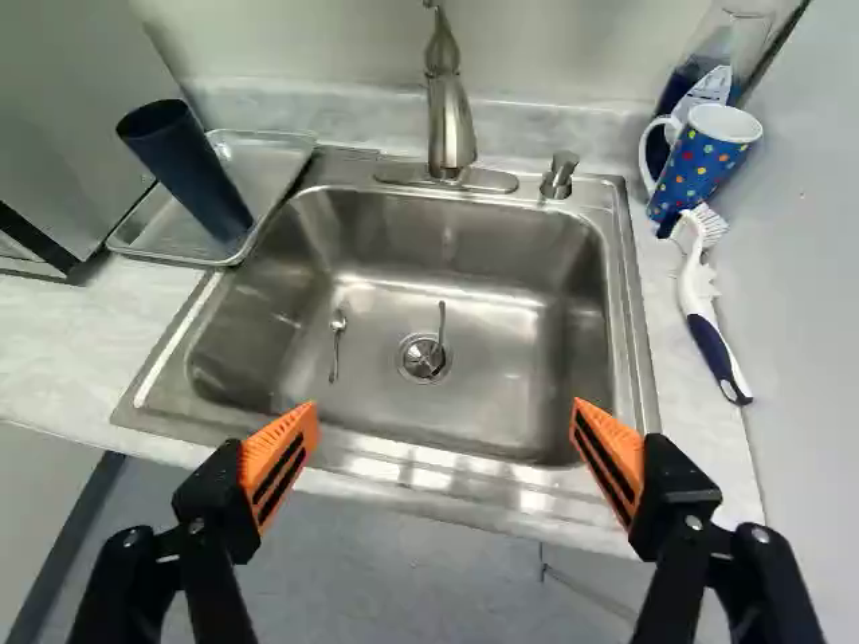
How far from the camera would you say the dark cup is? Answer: roughly 36.0 cm
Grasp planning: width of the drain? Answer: roughly 11.1 cm
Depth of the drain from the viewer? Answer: roughly 64.1 cm
